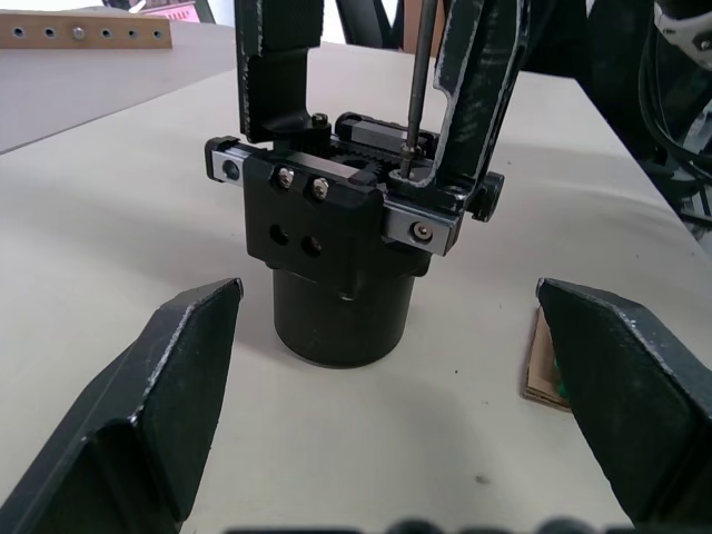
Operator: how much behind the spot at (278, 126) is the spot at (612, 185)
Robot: 6.9 inches
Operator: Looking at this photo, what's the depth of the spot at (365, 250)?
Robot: 4.2 inches
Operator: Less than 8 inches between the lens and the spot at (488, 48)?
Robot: Yes
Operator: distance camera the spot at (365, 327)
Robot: 5.2 inches
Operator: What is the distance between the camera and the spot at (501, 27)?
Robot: 3.4 inches
